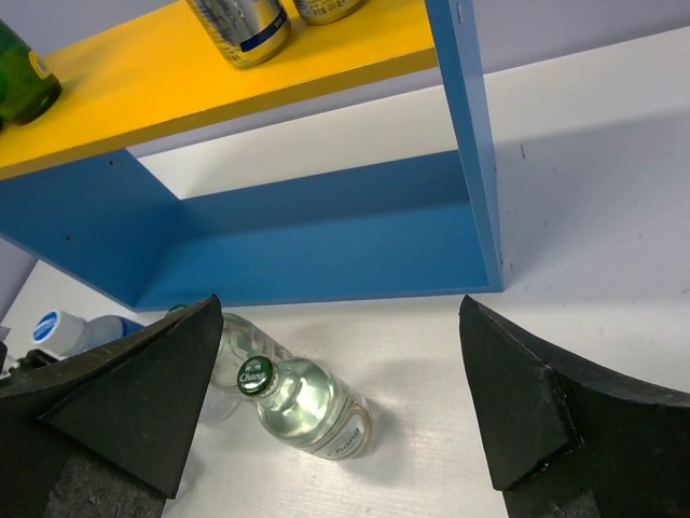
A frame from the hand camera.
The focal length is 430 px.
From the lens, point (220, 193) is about 0.673 metres away.
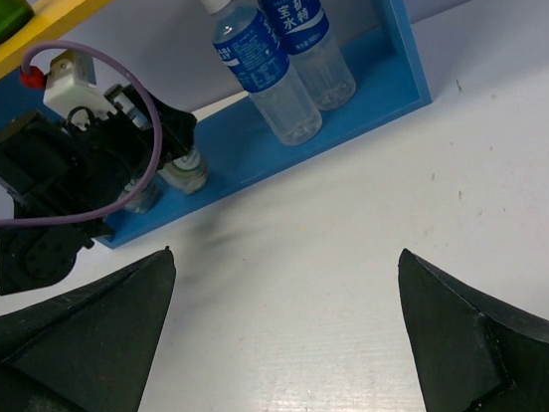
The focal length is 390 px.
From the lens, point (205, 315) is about 0.447 metres away.
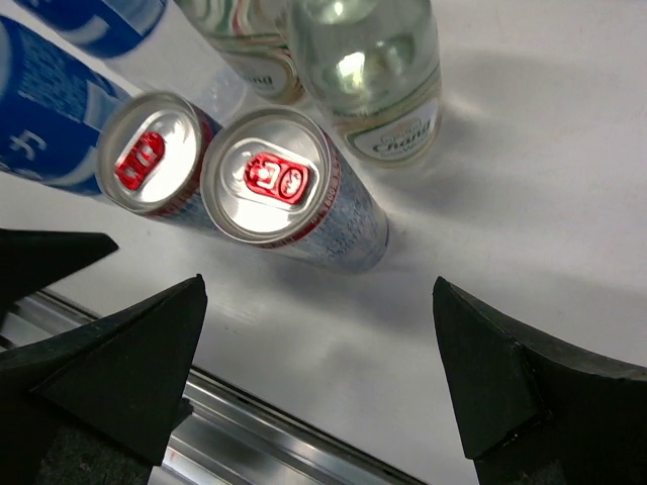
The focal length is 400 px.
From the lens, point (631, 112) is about 0.229 metres away.
